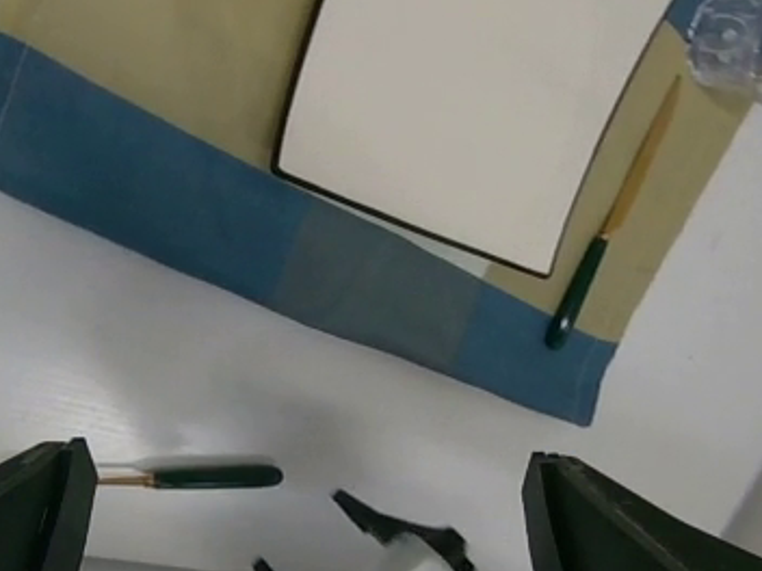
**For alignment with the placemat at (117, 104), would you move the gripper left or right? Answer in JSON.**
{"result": "left"}

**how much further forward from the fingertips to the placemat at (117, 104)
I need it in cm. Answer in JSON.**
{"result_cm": 26.2}

